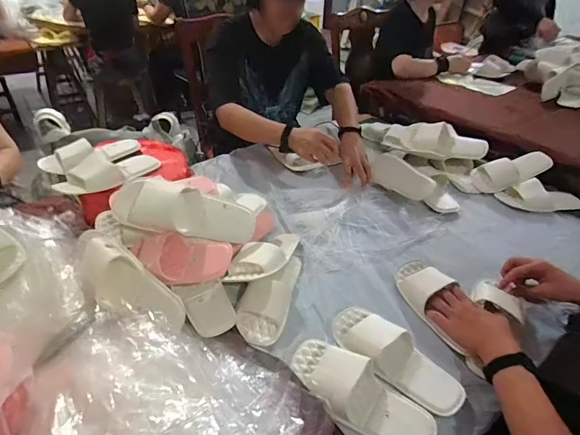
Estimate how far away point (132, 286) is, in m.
0.660
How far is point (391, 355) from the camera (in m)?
0.642
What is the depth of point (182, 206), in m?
0.747
